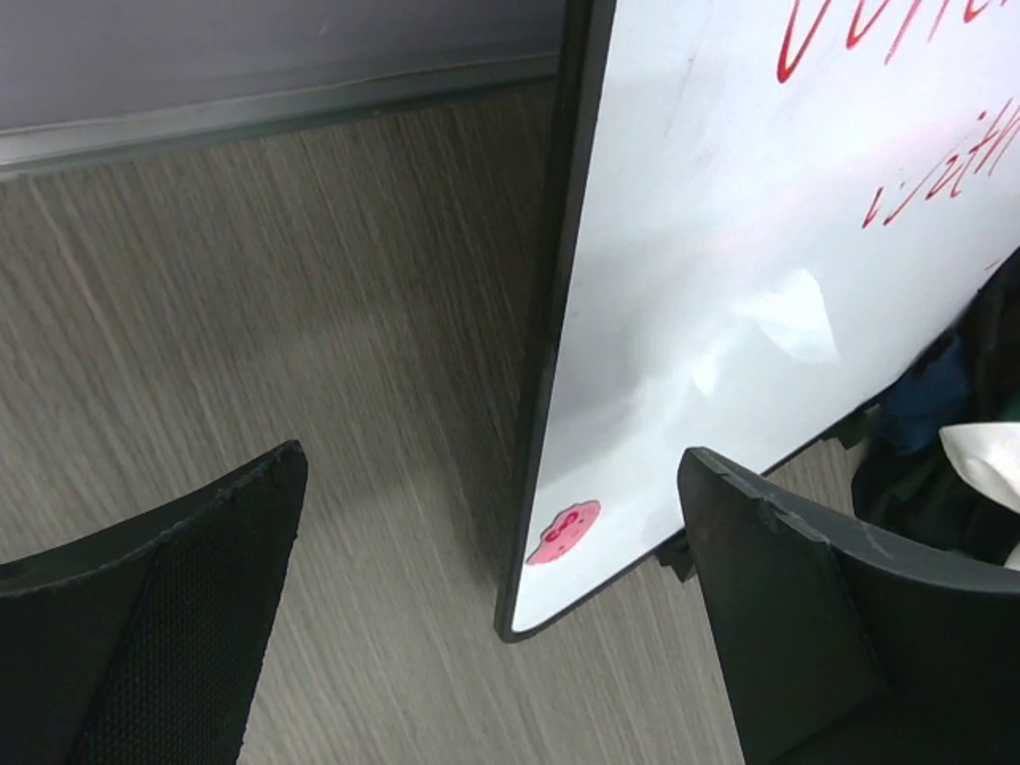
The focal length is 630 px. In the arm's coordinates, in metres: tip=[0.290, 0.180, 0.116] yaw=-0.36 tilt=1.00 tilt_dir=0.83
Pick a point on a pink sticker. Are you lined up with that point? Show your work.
Pink sticker: at (571, 525)
Going straight down, the gripper lands at: (364, 438)
Gap right in the picture ≈ 0.045 m
Gap up in the picture ≈ -0.025 m
Picture right, in the arm's axes = (cos(yaw), sin(yaw)) = (cos(-0.36), sin(-0.36)) = (0.936, -0.352)
Picture up, in the arm's axes = (-sin(yaw), cos(yaw)) = (0.352, 0.936)
Move = gap right · picture right + gap up · picture up = 0.045 · (0.936, -0.352) + (-0.025) · (0.352, 0.936) = (0.033, -0.039) m
Target = tip + move = (0.290, 0.180) + (0.033, -0.039) = (0.323, 0.141) m
Distance to move = √(0.033² + (-0.039)²) = 0.051 m
Lined up (within 0.02 m)? 0.051 ≥ 0.02, so no
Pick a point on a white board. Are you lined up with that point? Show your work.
White board: at (802, 182)
Going straight down, the gripper lands at: (364, 438)
Gap right in the picture ≈ 0.063 m
Gap up in the picture ≈ 0.066 m
Picture right, in the arm's axes = (cos(yaw), sin(yaw)) = (cos(-0.36), sin(-0.36)) = (0.936, -0.352)
Picture up, in the arm's axes = (-sin(yaw), cos(yaw)) = (0.352, 0.936)
Move = gap right · picture right + gap up · picture up = 0.063 · (0.936, -0.352) + 0.066 · (0.352, 0.936) = (0.082, 0.040) m
Target = tip + move = (0.290, 0.180) + (0.082, 0.040) = (0.372, 0.220) m
Distance to move = √(0.082² + 0.040²) = 0.091 m
Lined up (within 0.02 m)? 0.091 ≥ 0.02, so no
